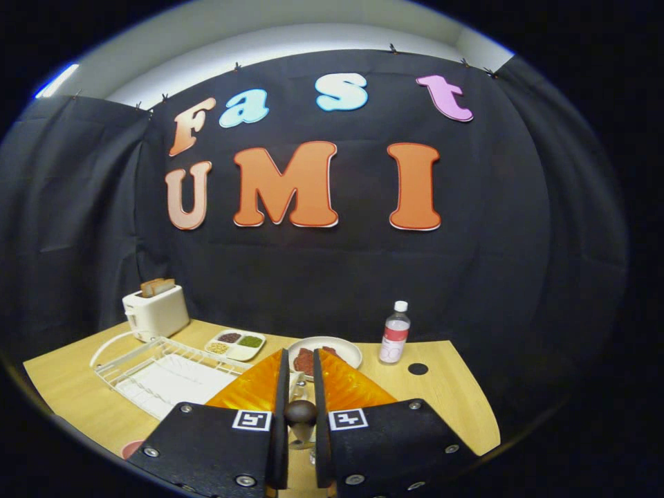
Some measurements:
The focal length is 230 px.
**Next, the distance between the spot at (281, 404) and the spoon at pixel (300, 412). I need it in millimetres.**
10

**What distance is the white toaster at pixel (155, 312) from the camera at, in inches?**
18.4

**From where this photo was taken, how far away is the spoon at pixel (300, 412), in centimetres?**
7.2

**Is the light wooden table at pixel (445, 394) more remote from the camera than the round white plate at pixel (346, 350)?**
no

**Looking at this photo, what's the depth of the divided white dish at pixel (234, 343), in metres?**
0.533

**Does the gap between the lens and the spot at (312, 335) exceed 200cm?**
no

